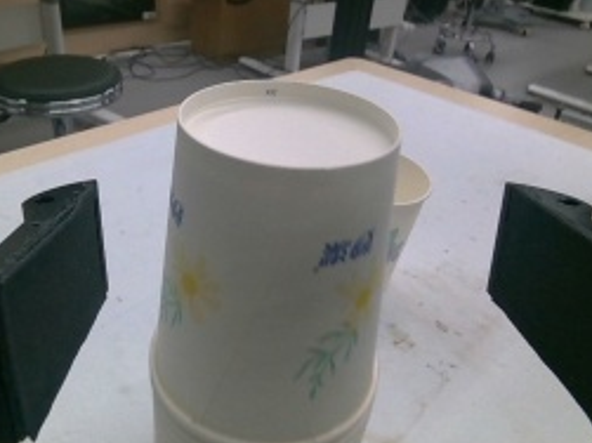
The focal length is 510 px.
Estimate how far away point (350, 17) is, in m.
1.477
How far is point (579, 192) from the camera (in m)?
0.479
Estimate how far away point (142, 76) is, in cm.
247.6
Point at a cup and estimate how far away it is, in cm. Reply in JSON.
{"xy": [284, 161], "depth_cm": 10.7}
